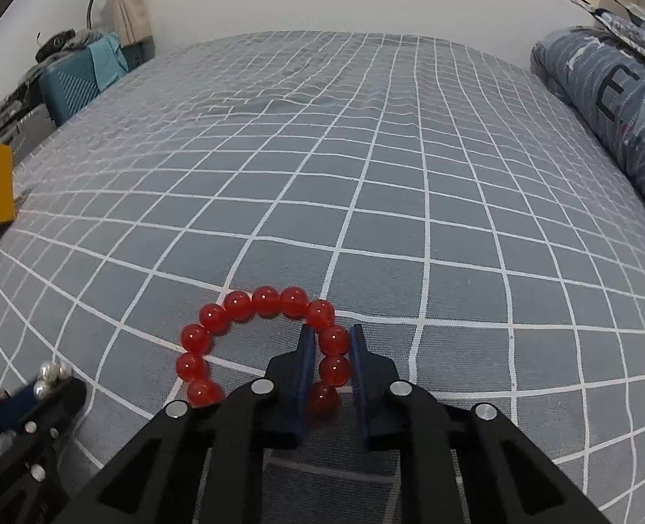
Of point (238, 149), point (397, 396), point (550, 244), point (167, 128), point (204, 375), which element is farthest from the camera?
point (167, 128)

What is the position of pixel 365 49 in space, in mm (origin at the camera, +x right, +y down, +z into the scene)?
(103, -549, 557)

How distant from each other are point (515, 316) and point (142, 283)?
0.21m

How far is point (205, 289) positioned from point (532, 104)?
27.32 inches

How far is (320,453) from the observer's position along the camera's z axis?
0.08 metres

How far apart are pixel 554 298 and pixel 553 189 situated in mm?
172

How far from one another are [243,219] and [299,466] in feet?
0.47

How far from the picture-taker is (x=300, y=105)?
0.33m

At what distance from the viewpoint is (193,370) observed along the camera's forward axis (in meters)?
0.10

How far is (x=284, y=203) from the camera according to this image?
0.18m

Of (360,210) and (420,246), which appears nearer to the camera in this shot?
(420,246)

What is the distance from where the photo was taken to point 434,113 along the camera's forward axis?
329 mm

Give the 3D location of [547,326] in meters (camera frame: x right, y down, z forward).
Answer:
(0.121, 0.035, 0.112)

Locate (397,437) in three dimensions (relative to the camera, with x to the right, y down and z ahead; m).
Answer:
(0.020, 0.047, 0.062)

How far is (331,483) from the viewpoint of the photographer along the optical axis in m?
0.08

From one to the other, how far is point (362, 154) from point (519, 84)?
626mm

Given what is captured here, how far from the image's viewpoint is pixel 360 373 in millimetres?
87

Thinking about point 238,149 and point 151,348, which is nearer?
point 151,348

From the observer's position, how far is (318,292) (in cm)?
13.2

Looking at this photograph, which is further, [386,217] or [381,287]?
[386,217]

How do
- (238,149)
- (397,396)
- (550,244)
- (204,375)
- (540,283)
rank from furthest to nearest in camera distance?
(238,149) → (550,244) → (540,283) → (204,375) → (397,396)

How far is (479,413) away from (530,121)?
1.801ft

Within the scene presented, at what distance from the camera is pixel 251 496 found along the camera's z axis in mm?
40
